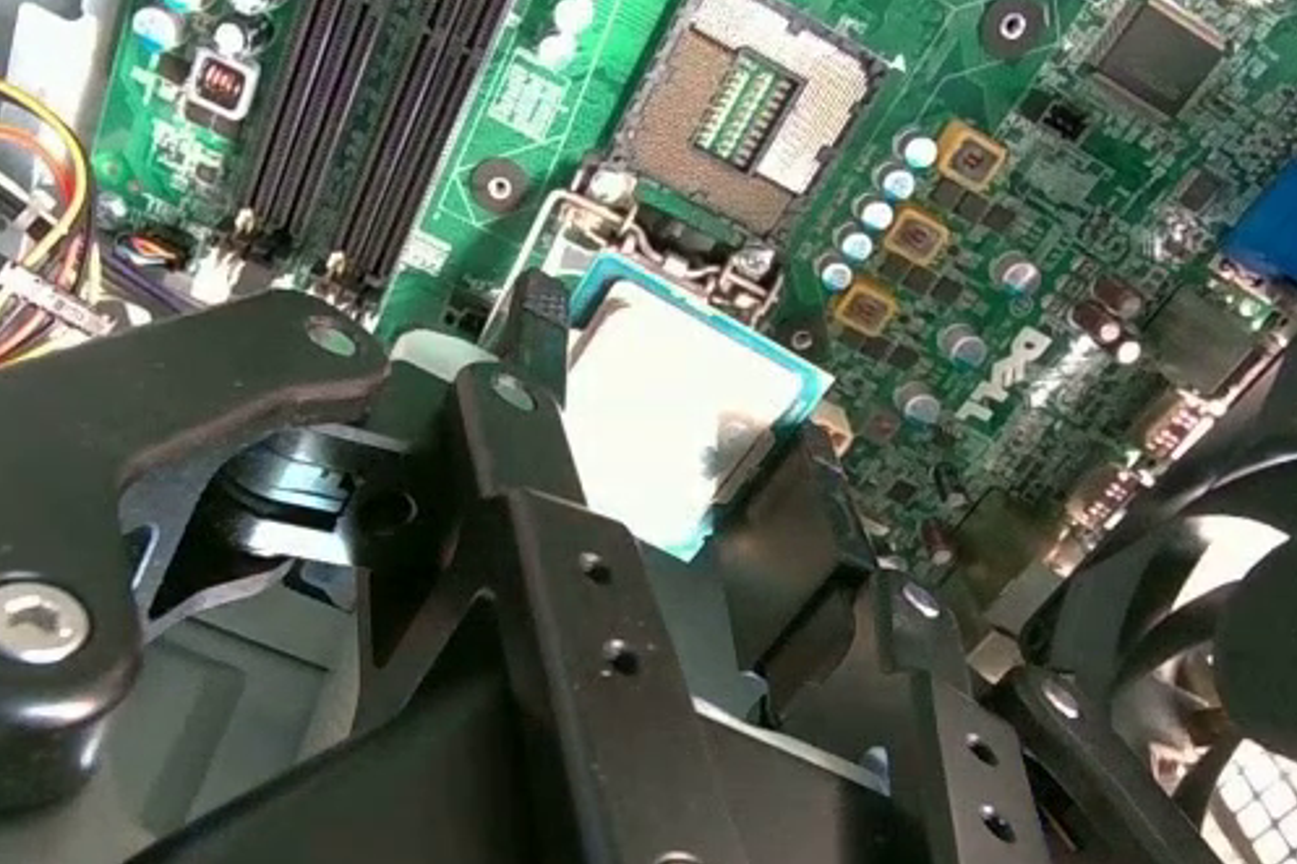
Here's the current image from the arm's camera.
> If this photo were flipped upside down, would the open socket near (755, 103) appear below the cpu near (685, 408)?
yes
> Scanning the photo from top to bottom, do you reach the cpu near (685, 408) before the open socket near (755, 103)?
no
